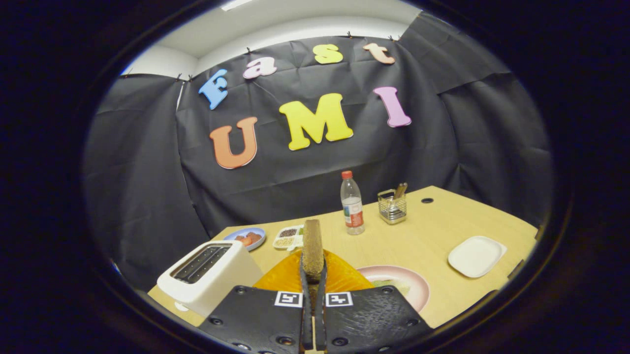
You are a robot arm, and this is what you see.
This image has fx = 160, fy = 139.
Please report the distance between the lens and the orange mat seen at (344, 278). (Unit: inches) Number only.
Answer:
3
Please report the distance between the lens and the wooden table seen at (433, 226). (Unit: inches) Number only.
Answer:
15
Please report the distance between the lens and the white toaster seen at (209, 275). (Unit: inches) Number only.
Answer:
5
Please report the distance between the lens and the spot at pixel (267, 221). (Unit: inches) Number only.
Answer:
33
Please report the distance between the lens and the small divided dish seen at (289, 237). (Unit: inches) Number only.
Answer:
21
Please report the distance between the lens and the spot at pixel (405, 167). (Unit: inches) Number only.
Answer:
33
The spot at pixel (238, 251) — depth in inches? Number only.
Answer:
8
